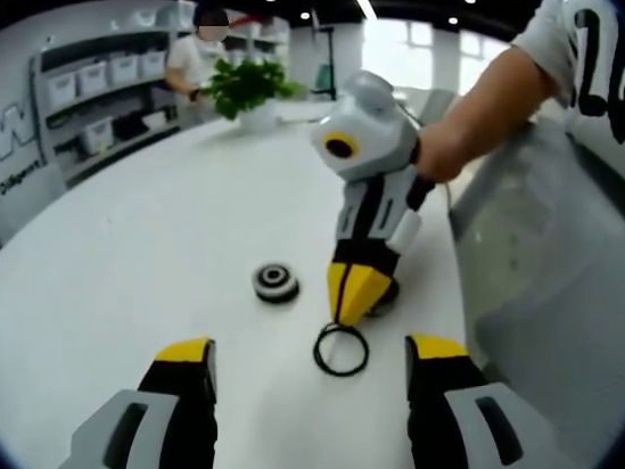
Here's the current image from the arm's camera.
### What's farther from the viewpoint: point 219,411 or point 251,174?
point 251,174

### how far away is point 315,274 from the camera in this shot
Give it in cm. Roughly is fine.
approx. 25 cm

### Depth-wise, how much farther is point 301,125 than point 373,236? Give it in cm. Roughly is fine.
approx. 72 cm

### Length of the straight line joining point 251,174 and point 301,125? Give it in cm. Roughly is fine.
approx. 52 cm

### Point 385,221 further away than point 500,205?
no

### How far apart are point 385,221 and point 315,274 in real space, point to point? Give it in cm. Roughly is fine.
approx. 10 cm

